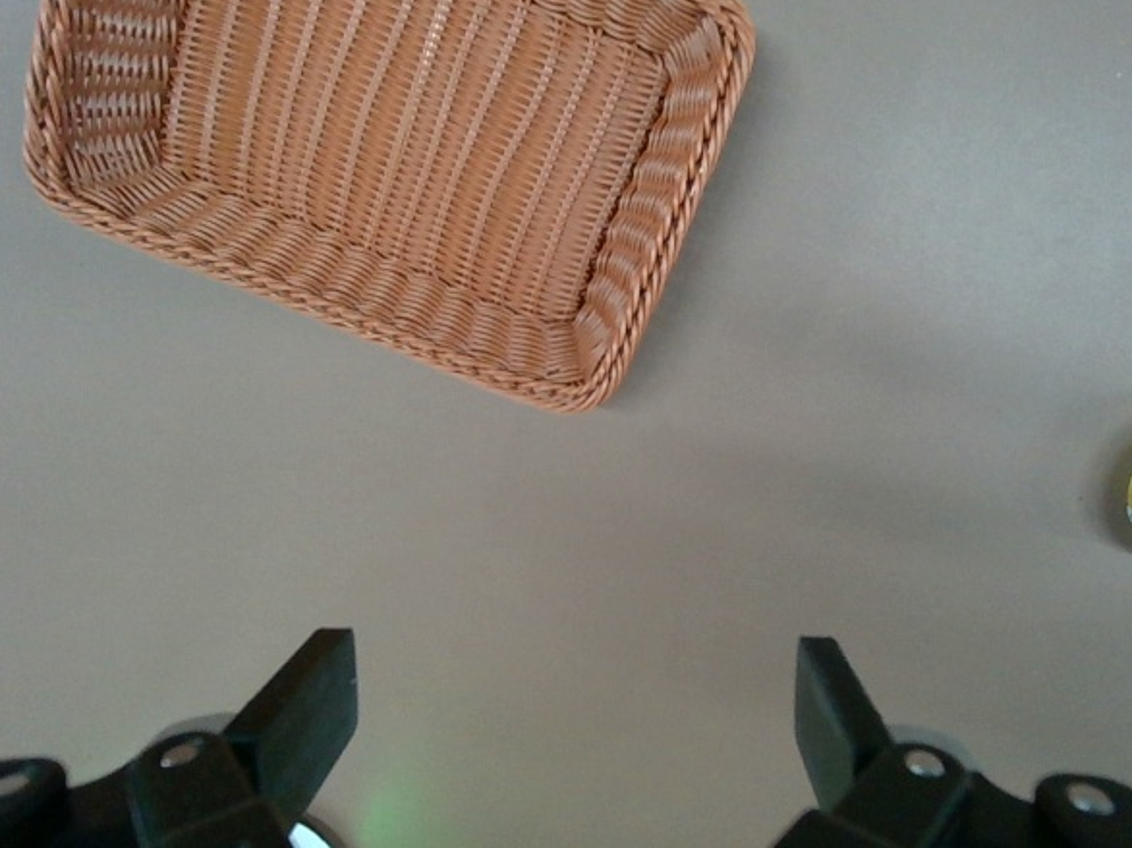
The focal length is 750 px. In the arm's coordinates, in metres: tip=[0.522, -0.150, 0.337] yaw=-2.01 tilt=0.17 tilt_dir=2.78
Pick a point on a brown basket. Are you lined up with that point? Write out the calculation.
Brown basket: at (439, 134)
Spot straight below the gripper: (598, 376)
Error right in the image ≈ -0.092 m
Error up in the image ≈ 0.139 m
Image right, in the arm's axes = (cos(yaw), sin(yaw)) = (cos(-2.01), sin(-2.01)) = (-0.425, -0.905)
Image up, in the arm's axes = (-sin(yaw), cos(yaw)) = (0.905, -0.425)
Move = error right × image right + error up × image up = -0.092 × (-0.425, -0.905) + 0.139 × (0.905, -0.425) = (0.165, 0.024) m
Target = tip + move = (0.522, -0.150) + (0.165, 0.024) = (0.687, -0.126) m
Length of the move = √(0.165² + 0.024²) = 0.167 m
Lined up (within 0.02 m)? 0.167 ≥ 0.02, so no
